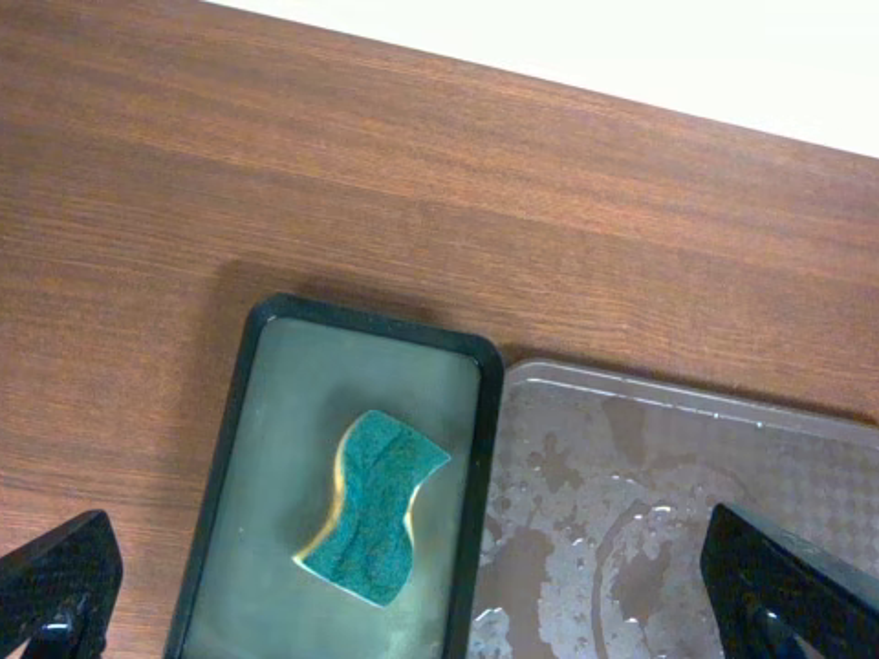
The TCP must translate sideways to align with the sponge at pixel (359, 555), by 0.036 meters to the left.
The camera depth at the sponge is 0.390 meters.
